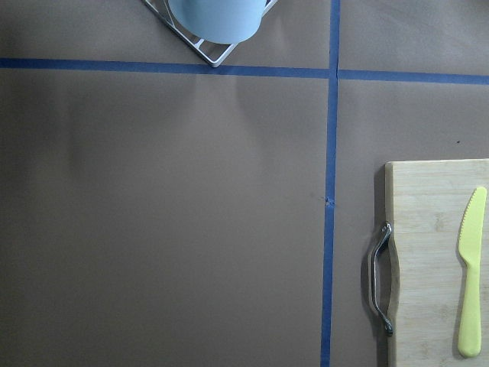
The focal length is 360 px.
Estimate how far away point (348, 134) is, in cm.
37.0
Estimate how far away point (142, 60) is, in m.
0.360
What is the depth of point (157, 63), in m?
0.361
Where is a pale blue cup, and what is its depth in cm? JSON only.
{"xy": [225, 22], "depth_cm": 25.1}
